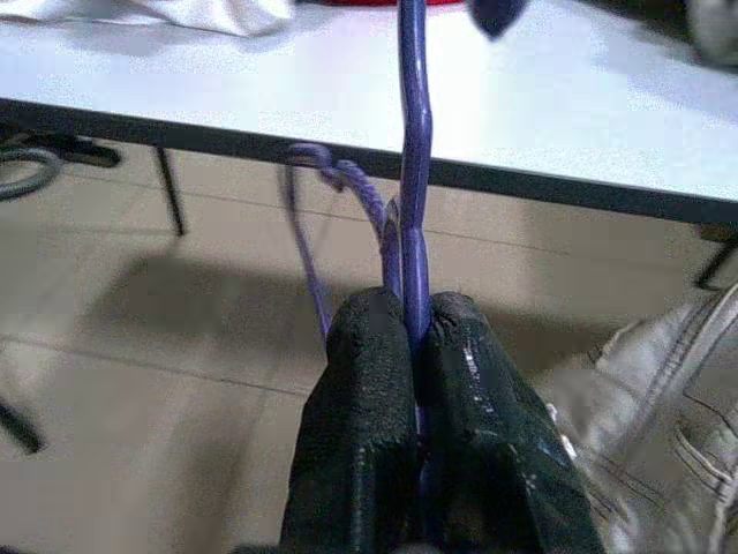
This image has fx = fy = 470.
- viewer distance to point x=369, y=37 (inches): 12.2
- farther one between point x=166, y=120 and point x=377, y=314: point x=166, y=120
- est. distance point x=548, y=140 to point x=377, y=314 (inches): 7.6
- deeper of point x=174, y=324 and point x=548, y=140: point x=174, y=324
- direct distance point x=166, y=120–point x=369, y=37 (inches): 6.1
